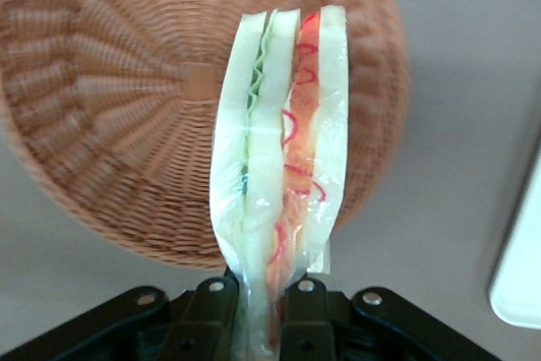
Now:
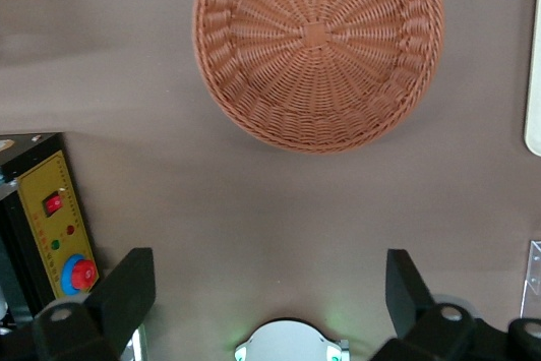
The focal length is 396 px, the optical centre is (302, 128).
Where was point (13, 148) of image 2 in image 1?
out of view
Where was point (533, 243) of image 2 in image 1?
out of view
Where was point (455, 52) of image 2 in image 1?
[416, 153]
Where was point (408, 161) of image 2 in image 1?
hidden
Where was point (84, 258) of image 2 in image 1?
out of view
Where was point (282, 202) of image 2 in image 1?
hidden
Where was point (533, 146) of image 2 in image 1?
[498, 305]
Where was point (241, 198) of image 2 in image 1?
[70, 284]
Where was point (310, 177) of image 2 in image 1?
[174, 277]
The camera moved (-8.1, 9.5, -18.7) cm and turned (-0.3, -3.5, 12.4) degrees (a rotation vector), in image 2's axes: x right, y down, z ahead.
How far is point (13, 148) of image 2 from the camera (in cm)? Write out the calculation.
In image 1: out of view, so can't triangulate
Depth ≈ 51.6 cm
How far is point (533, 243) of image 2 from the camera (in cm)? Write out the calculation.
In image 1: out of view, so can't triangulate
Depth ≈ 60.4 cm
